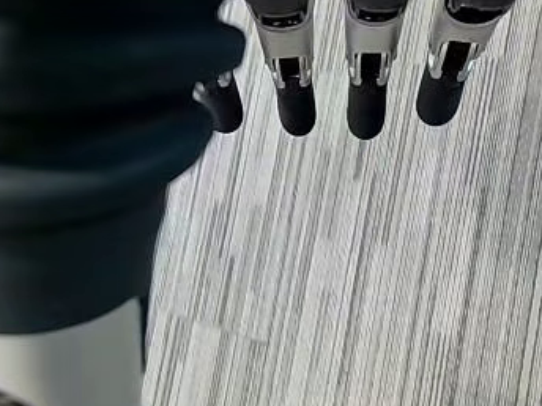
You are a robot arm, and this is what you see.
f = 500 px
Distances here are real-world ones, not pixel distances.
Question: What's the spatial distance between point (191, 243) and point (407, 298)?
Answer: They're about 0.451 m apart.

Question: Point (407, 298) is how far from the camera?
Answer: Somewhere near 0.669 m.

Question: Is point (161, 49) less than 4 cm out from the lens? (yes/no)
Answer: no

